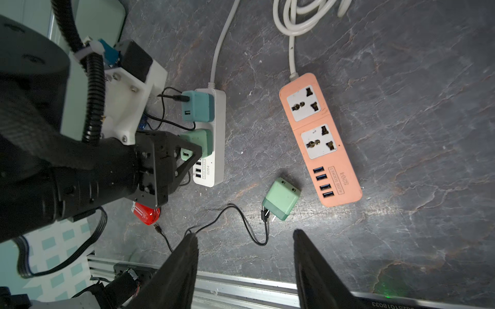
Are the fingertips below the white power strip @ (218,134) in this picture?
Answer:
yep
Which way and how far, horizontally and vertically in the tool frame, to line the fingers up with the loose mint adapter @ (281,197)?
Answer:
right 54 millimetres, down 86 millimetres
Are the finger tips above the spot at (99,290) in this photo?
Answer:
yep
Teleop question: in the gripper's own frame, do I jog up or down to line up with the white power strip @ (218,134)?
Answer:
down
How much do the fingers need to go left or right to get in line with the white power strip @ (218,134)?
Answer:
left 46 millimetres
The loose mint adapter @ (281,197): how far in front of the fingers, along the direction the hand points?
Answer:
137 millimetres
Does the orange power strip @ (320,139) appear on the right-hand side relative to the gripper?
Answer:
yep
